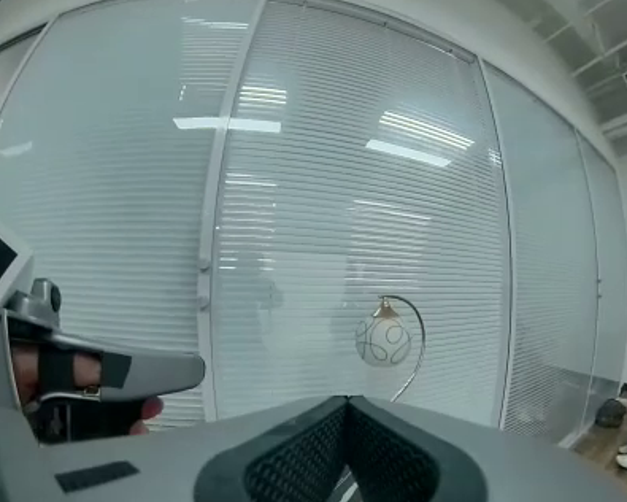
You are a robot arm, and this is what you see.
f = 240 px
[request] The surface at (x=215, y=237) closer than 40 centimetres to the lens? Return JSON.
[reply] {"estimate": false}
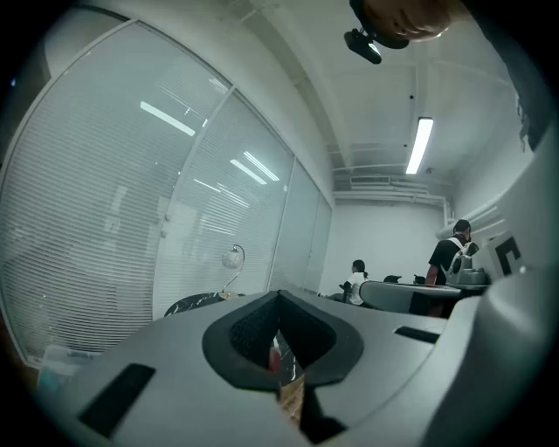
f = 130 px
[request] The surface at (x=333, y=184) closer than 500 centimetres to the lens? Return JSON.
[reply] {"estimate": true}
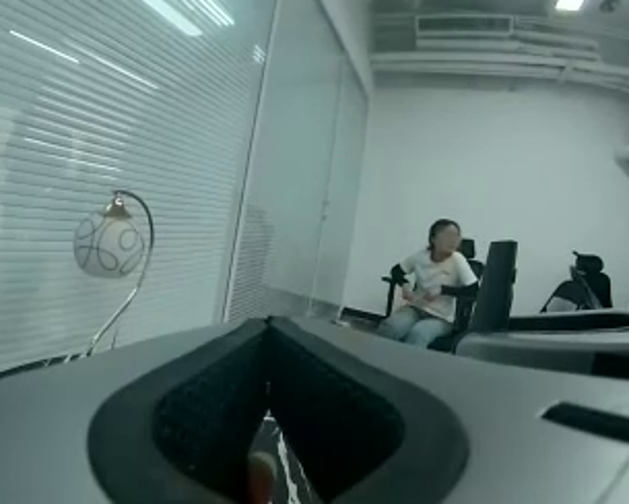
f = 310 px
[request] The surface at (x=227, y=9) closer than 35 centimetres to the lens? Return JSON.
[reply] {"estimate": false}
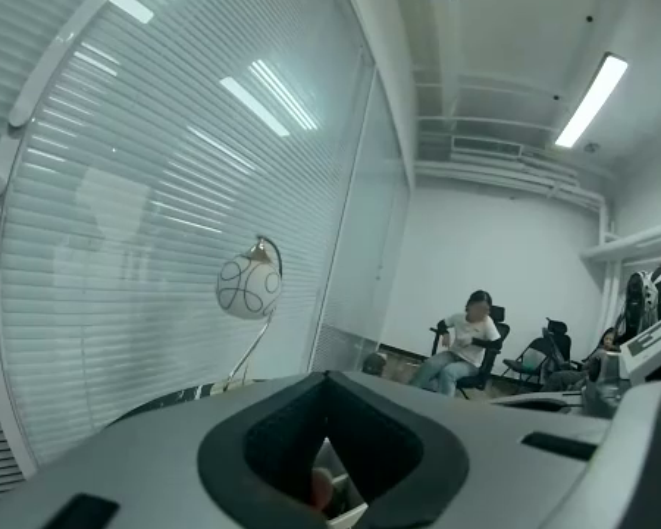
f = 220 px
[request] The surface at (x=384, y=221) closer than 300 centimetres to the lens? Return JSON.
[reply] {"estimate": true}
